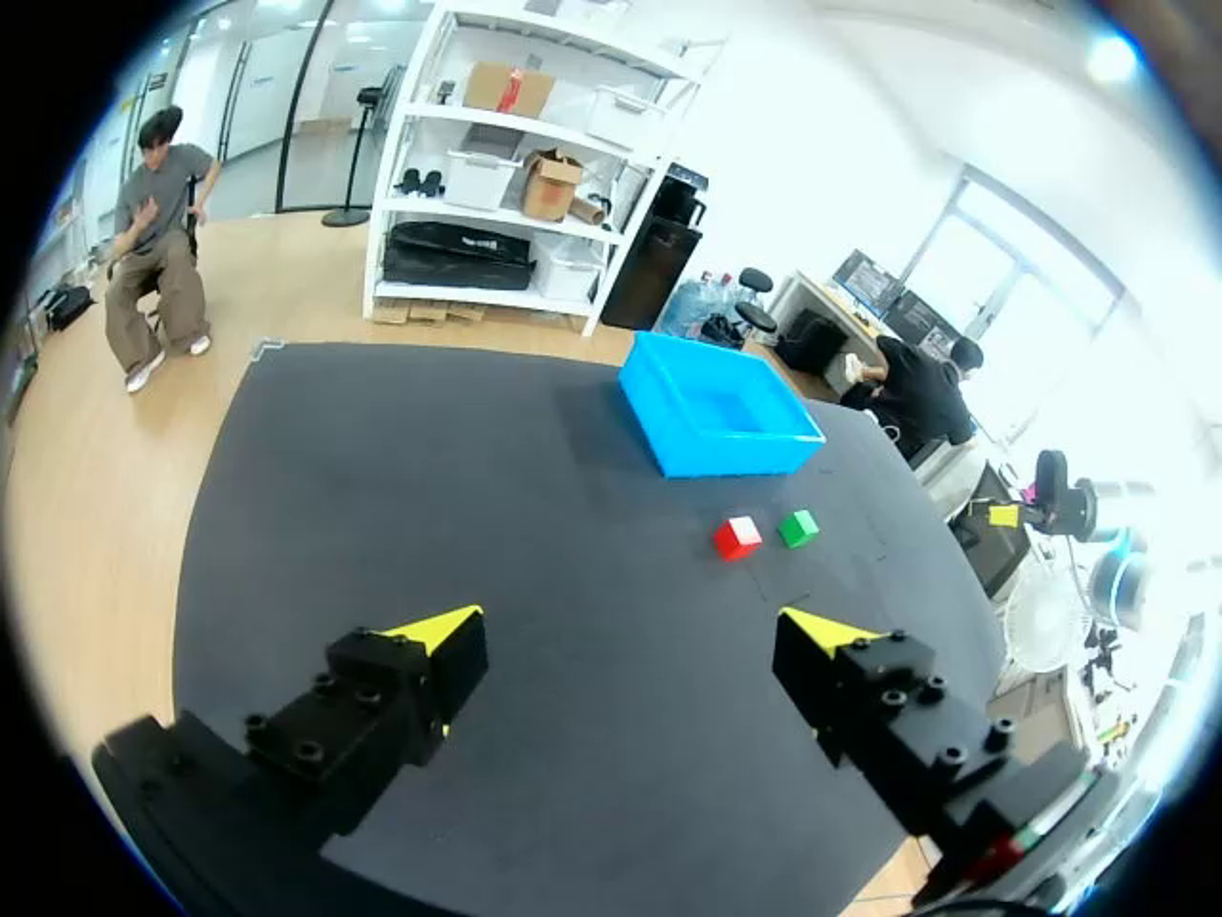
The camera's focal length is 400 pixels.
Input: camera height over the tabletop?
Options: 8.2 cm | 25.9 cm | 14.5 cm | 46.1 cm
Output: 25.9 cm
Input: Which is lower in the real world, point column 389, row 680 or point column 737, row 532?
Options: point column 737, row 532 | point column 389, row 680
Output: point column 737, row 532
